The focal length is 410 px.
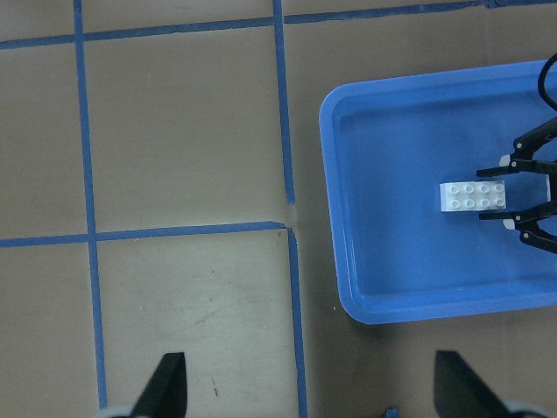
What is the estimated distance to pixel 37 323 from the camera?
0.493m

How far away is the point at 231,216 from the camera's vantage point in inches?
19.00

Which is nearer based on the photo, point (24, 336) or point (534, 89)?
point (534, 89)

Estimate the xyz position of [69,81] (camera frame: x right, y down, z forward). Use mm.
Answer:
(-252, -154, 490)

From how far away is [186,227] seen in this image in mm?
485

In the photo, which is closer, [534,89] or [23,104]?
[534,89]

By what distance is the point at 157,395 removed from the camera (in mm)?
115

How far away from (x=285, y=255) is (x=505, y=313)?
0.869 feet

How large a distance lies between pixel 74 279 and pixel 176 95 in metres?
0.252

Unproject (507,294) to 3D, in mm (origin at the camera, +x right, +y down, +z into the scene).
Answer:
(256, 95, 452)

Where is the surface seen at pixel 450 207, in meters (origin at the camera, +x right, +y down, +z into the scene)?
(0.193, -0.002, 0.454)

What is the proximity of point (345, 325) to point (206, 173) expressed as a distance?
24.3 cm

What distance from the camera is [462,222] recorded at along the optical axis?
471 millimetres

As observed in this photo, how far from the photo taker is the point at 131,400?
488mm

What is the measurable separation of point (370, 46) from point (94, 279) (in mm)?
428

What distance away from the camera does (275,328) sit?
1.575 ft

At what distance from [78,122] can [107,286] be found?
0.200m

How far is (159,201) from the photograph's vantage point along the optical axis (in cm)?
48.6

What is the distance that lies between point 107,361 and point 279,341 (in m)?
0.210

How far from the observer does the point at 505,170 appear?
0.434 metres
